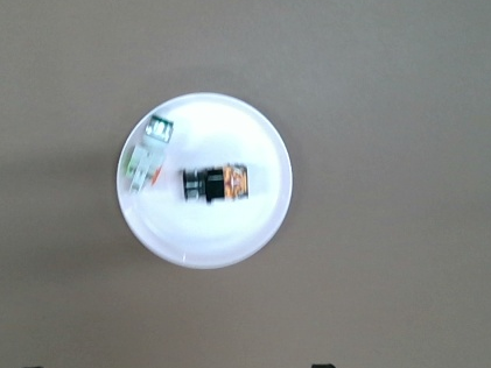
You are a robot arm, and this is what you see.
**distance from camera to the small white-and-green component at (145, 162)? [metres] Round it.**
The small white-and-green component at (145, 162) sits about 0.46 metres away.

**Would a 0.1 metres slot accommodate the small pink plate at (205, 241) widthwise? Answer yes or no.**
No.

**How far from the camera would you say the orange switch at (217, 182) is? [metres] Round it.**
It's 0.47 metres away.

